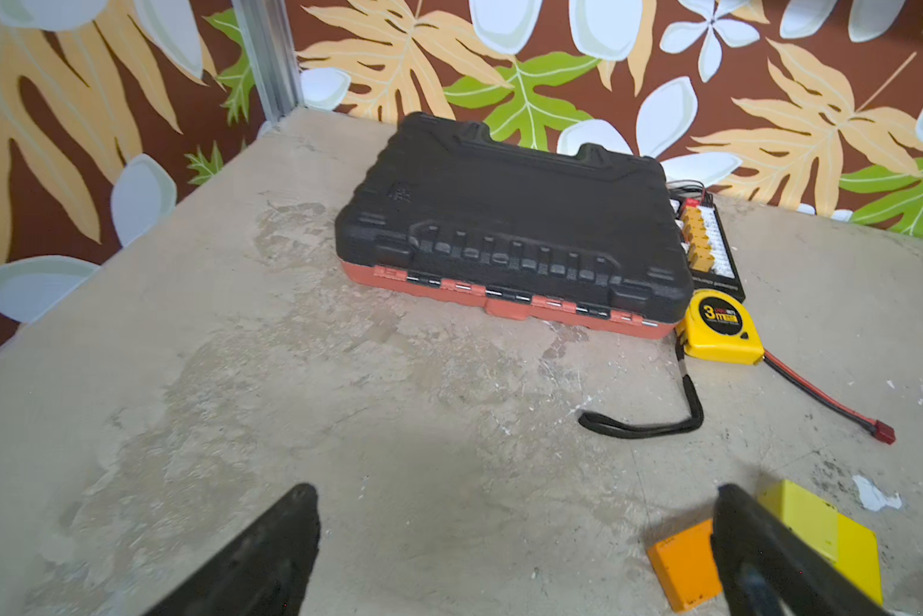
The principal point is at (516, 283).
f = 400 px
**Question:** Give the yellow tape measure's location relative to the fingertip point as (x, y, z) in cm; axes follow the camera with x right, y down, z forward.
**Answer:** (15.7, -1.8, 21.4)

